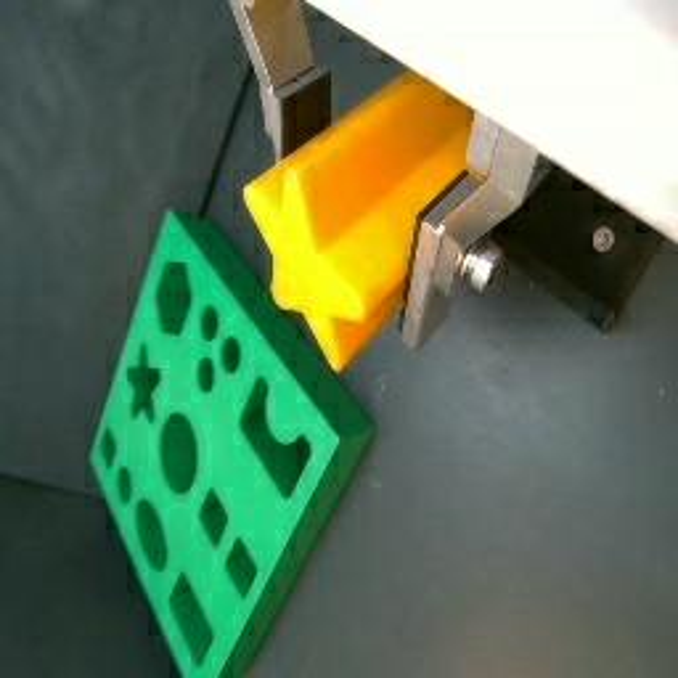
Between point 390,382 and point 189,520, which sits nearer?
point 390,382

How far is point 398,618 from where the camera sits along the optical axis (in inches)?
11.65

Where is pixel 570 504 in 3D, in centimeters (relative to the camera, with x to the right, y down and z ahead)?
(13.8, 7.0, 23.7)

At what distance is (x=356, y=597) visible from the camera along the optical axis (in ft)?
1.03

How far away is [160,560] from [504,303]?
1.129 ft

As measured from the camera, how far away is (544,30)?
2.43 inches

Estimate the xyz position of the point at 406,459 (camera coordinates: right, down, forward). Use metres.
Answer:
(0.054, 0.063, 0.294)

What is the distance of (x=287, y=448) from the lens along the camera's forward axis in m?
0.33

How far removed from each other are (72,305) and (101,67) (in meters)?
0.18

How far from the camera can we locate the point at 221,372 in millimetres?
329

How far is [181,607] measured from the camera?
36.7 centimetres

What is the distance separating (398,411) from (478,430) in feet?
0.18

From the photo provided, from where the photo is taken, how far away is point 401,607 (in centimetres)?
29.5

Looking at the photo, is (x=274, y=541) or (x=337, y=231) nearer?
(x=337, y=231)

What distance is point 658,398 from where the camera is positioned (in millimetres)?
216

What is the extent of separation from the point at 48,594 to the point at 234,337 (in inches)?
11.93

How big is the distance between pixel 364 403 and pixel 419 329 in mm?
197

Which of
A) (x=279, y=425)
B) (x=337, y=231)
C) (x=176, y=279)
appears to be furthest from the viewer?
(x=176, y=279)

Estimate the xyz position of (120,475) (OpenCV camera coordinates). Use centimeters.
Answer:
(-21.1, 10.0, 41.3)

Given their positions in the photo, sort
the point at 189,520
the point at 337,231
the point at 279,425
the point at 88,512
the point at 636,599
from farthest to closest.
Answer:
the point at 88,512 > the point at 189,520 > the point at 279,425 > the point at 636,599 > the point at 337,231

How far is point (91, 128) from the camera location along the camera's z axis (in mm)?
372

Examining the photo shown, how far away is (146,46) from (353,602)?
38.8 centimetres

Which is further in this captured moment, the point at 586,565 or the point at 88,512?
the point at 88,512
